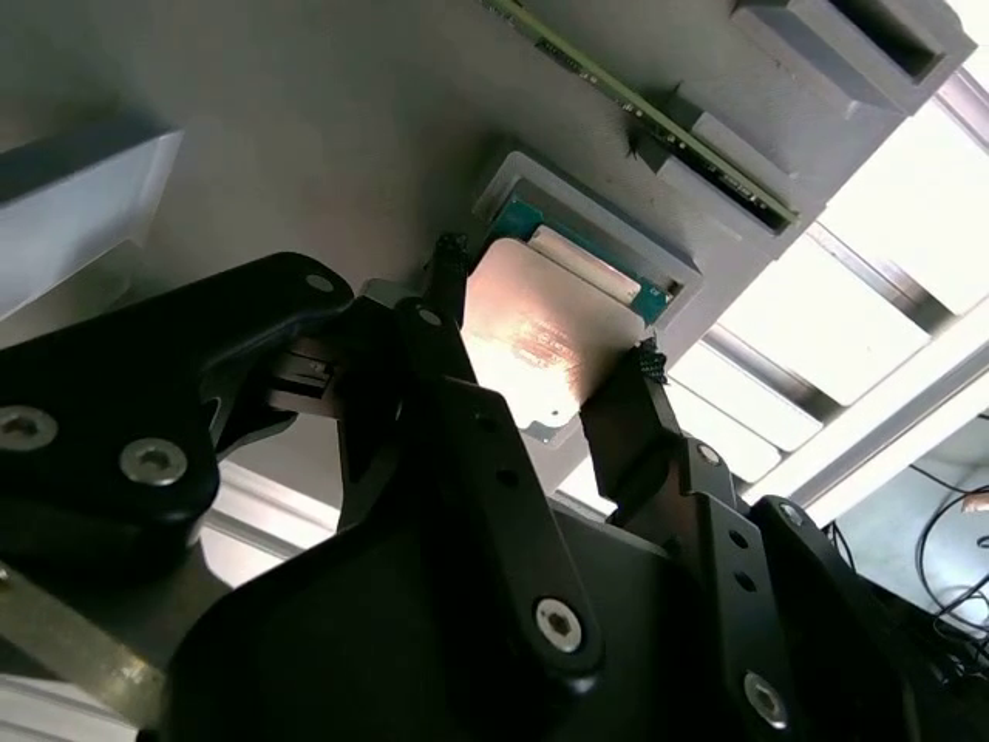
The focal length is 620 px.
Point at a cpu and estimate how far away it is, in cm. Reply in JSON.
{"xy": [527, 333], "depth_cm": 14.5}
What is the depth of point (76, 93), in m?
0.141
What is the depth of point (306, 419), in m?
0.191
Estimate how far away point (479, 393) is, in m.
0.094
